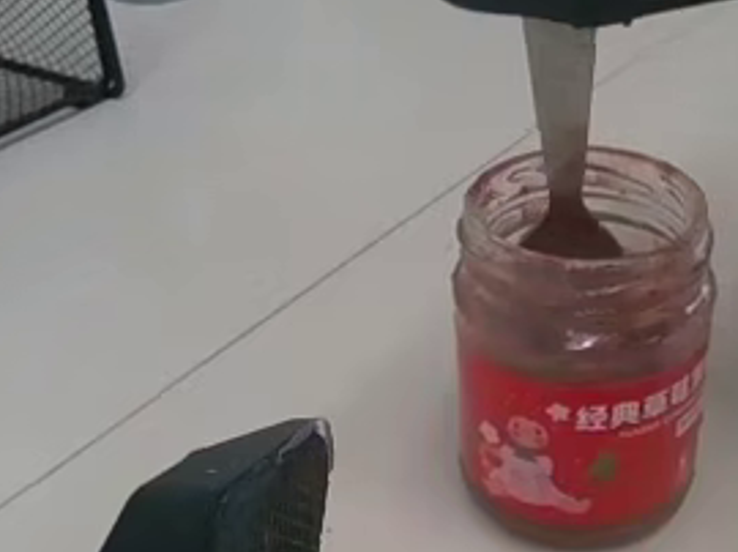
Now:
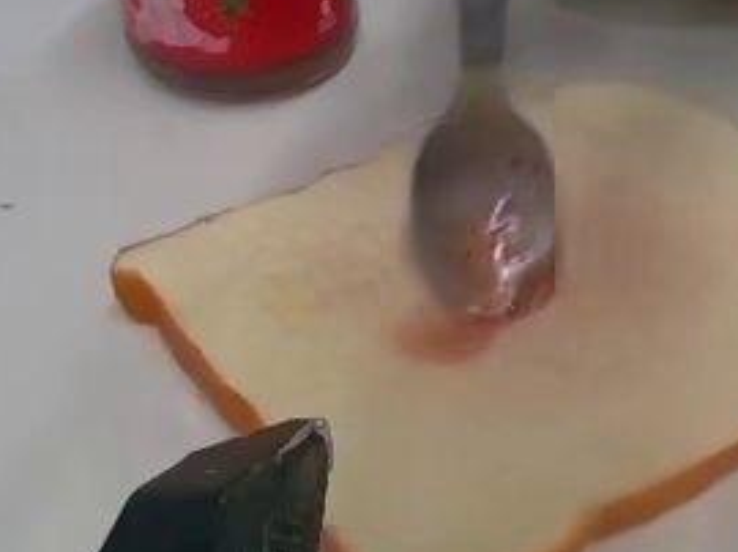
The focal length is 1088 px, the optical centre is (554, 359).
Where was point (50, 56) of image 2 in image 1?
[390, 475]
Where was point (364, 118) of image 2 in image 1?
out of view
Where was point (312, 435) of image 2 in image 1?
on the gripper
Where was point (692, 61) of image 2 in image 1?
out of view
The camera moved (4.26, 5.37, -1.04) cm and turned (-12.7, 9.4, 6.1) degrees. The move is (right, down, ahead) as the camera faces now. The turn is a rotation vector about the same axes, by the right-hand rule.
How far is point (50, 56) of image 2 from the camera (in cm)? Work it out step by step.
Match in image 1: (390, 475)
Lens distortion: small
With the camera's turn undone = (390, 475) rotated by (12.7, -9.4, -6.1) degrees = (202, 260)
Disparity in y = 260 − 56 = 204 px
Pixels from centre = 260 − 359 = -99 px
Depth = (focal length × move down − pixels from centre × move ahead) ÷ disparity = (1088 × 5.37 − (-99) × (-1.04)) ÷ 204 = (5842.56 − 102.96) ÷ 204 = 5739.6 ÷ 204 = 28.1 cm
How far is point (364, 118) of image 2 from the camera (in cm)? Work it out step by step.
Match in image 1: out of view, so can't triangulate
Depth ≈ 26.2 cm
